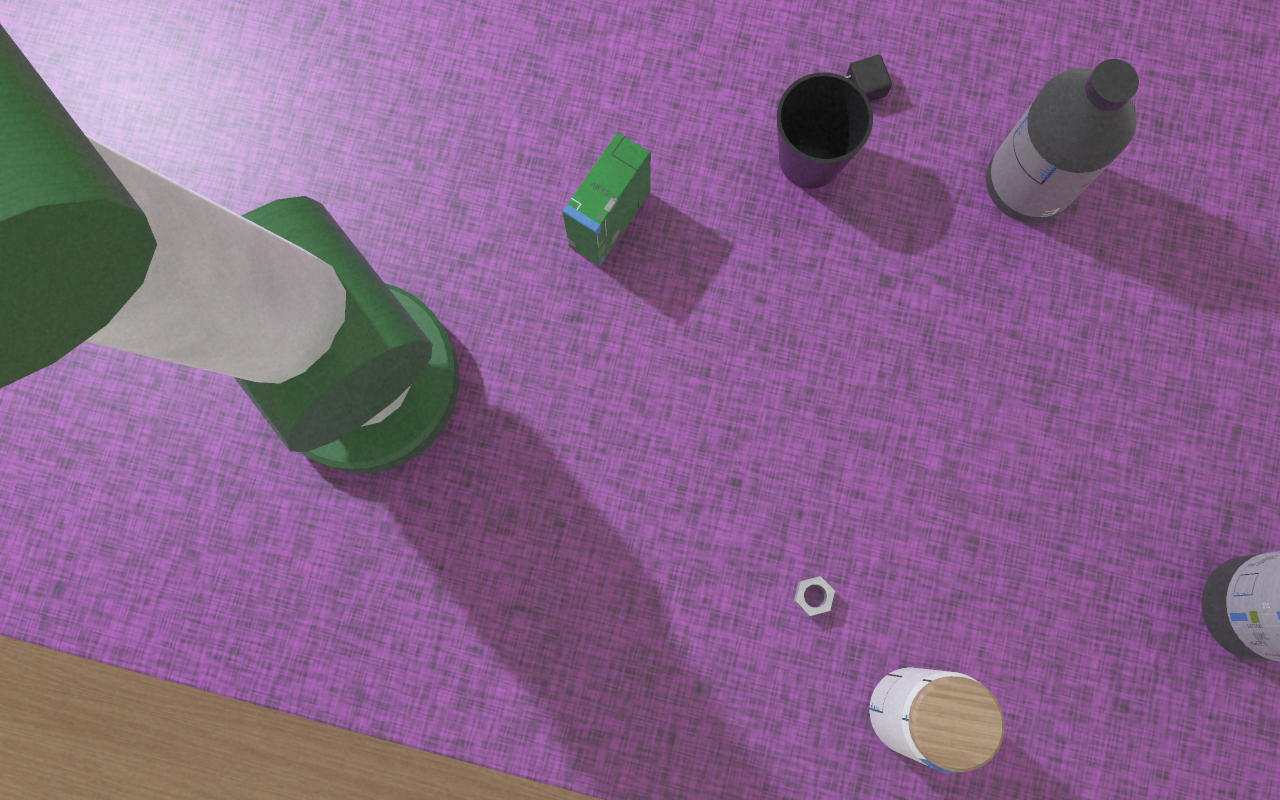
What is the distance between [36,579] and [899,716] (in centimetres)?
62.8

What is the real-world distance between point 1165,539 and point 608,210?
0.477 meters

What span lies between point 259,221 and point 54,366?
0.318 metres

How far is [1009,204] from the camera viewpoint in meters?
0.952

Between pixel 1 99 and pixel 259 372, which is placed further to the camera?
pixel 259 372

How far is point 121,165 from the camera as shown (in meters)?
0.504

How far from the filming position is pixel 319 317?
27.22 inches

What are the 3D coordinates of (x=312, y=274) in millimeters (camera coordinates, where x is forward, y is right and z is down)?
(686, -180, -69)

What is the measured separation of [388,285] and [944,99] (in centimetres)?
46.0

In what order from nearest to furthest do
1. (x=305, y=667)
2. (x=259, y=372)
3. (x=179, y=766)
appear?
(x=259, y=372), (x=305, y=667), (x=179, y=766)

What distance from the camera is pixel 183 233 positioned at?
0.539 meters

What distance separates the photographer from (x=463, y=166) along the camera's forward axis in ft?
3.211

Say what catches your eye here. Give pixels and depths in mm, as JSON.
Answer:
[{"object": "cup", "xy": [821, 127], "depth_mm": 971}, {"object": "jar", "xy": [937, 718], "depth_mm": 763}]

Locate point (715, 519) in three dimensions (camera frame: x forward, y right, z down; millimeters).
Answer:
(927, 56, 89)

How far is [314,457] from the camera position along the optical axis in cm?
90.3

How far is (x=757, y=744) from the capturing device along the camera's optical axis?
2.940ft

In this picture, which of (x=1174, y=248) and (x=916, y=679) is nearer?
(x=916, y=679)

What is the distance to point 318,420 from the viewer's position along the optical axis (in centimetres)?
74.8
